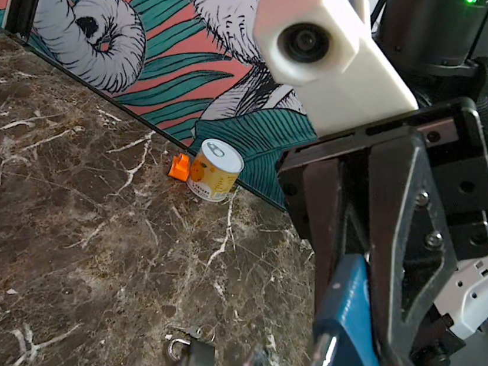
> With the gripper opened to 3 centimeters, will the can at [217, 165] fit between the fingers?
No.
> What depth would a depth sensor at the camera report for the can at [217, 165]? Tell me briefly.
Seen from the camera, the can at [217, 165] lies at a depth of 61.3 centimeters.
